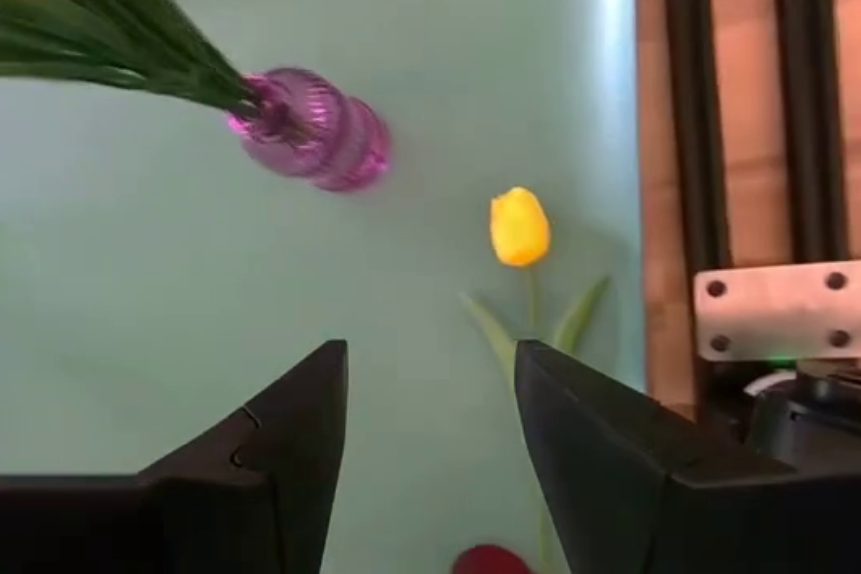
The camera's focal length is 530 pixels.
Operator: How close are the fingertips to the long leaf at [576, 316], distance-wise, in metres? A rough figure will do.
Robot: About 0.23 metres from the long leaf at [576, 316].
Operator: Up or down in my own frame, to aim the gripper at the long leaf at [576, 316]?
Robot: The gripper should go down.
